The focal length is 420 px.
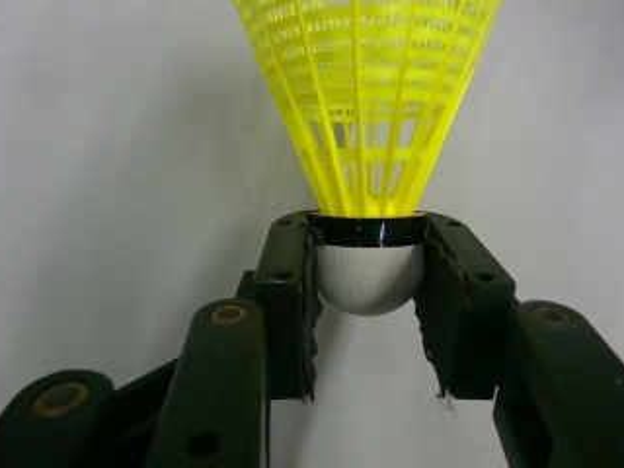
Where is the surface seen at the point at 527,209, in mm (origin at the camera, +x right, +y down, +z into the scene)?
(76, -9, 146)

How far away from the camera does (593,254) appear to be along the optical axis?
147 mm

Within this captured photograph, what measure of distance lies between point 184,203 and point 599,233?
0.474 feet

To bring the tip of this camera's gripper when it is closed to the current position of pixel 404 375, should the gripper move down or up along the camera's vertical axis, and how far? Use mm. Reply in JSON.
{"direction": "down", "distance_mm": 38}

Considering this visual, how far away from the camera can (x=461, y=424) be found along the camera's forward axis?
136mm

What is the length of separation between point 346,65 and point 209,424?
5.5cm

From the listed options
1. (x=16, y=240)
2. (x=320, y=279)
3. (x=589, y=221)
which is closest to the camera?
(x=320, y=279)

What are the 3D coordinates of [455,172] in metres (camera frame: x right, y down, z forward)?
(0.050, -0.021, 0.145)

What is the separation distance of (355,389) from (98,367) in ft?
0.255

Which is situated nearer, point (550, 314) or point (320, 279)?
point (550, 314)

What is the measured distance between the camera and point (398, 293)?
0.088 m

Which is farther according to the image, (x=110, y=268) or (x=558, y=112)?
(x=558, y=112)

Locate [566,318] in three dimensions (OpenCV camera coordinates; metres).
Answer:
(0.042, 0.014, 0.068)

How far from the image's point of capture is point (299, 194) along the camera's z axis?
138 millimetres

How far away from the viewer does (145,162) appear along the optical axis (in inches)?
5.29

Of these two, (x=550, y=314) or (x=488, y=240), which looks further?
(x=488, y=240)

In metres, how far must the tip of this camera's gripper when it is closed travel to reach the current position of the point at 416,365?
0.047

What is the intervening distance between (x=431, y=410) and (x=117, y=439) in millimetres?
104

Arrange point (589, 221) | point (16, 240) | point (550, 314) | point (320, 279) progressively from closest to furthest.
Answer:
point (550, 314) → point (320, 279) → point (16, 240) → point (589, 221)

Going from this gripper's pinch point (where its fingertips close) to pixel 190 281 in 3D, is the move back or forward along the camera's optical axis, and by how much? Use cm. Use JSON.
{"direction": "forward", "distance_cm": 1.9}

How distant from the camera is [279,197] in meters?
0.137

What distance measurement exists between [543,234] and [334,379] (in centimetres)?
8.8

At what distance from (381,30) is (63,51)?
117mm

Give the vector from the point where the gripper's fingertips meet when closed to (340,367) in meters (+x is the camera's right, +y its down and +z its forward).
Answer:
(-0.004, 0.035, 0.020)

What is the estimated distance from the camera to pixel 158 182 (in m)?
0.134

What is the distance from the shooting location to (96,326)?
12.7 cm

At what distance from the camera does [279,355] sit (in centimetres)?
7.7
